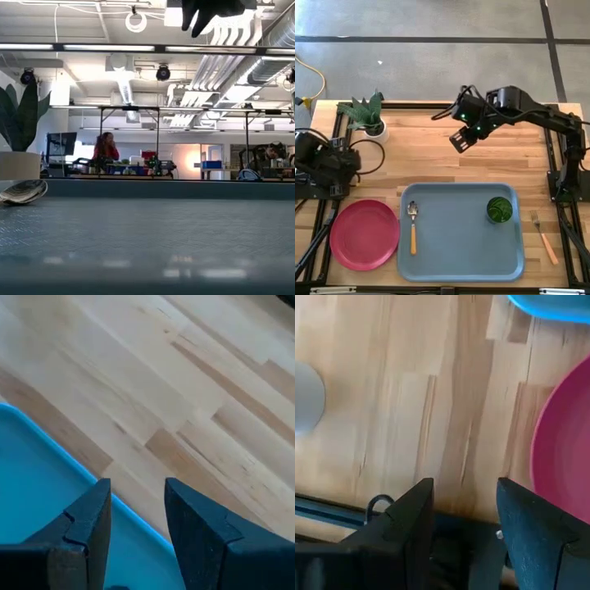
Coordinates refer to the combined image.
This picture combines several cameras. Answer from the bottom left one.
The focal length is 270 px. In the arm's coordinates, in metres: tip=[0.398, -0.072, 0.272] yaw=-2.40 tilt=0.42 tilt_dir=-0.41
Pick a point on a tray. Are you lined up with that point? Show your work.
Tray: at (13, 501)
Spot straight below the gripper: (157, 459)
Gap right in the picture ≈ -0.219 m
Gap up in the picture ≈ -0.067 m
Picture right, in the arm's axes = (cos(yaw), sin(yaw)) = (cos(-2.40), sin(-2.40)) = (-0.737, -0.675)
Picture up, in the arm's axes = (-sin(yaw), cos(yaw)) = (0.675, -0.737)
Move = gap right × picture right + gap up × picture up = -0.219 × (-0.737, -0.675) + (-0.067) × (0.675, -0.737) = (0.116, 0.197) m
Goal = tip + move = (0.398, -0.072) + (0.116, 0.197) = (0.514, 0.125) m
Distance to move = √(0.116² + 0.197²) = 0.229 m
Lined up (within 0.02 m)? 0.229 ≥ 0.02, so no
